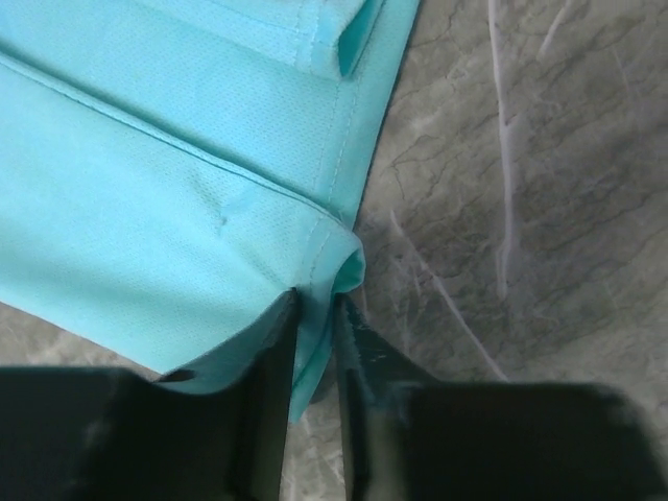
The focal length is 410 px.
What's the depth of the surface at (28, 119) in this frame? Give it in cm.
14.7 cm
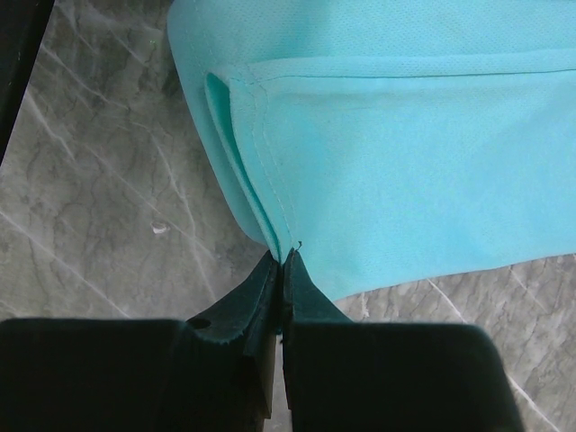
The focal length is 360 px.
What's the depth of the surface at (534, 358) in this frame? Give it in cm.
22.0 cm
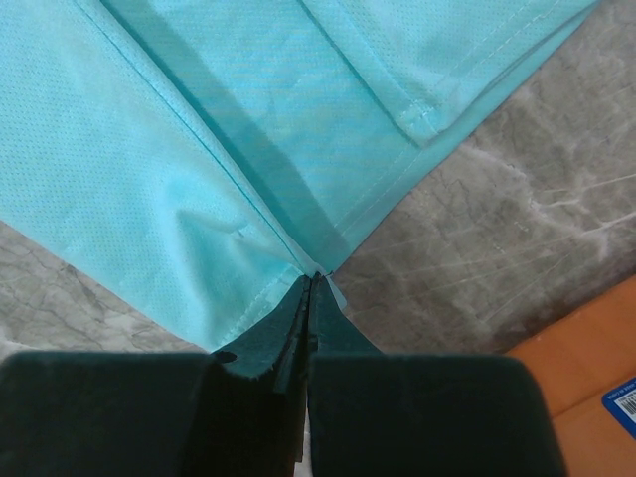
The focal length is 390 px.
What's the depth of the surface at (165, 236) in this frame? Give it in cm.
15.1 cm
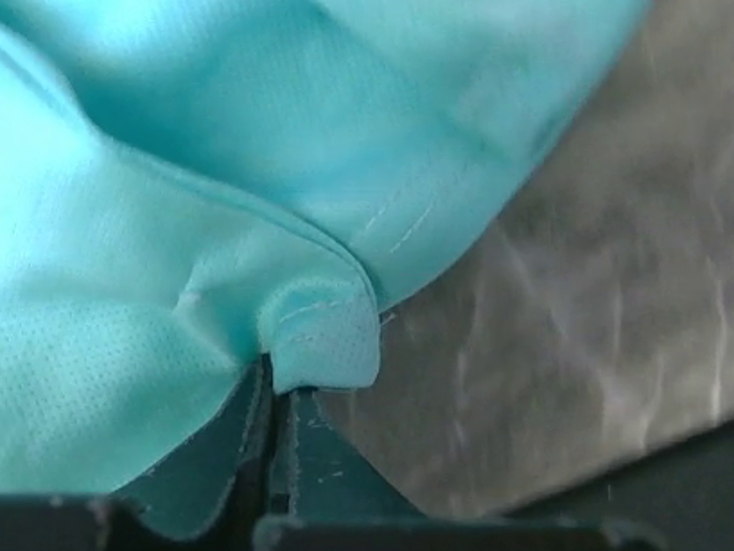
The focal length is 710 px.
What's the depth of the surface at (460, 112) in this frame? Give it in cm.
13.8 cm
